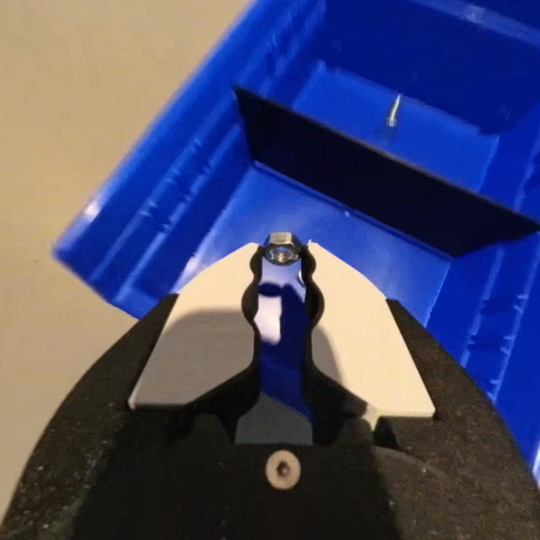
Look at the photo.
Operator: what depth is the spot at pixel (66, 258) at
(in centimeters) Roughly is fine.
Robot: Maybe 14cm.
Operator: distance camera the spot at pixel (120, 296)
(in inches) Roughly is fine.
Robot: I'd estimate 7in.
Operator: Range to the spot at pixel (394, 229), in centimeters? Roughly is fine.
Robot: About 23cm.
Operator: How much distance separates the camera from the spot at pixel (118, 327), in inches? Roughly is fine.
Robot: Somewhere near 9in.
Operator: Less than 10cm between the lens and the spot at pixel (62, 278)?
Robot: no
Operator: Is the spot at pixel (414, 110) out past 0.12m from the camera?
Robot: yes
